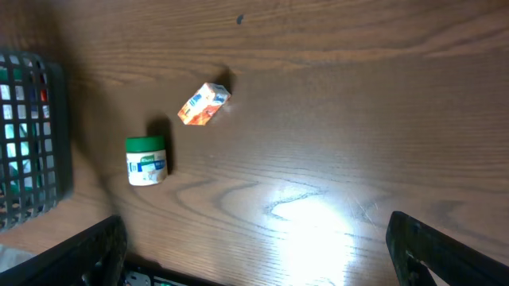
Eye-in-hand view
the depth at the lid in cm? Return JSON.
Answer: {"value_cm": 44.3}
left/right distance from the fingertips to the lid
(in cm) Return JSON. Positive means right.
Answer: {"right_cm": -19.7}
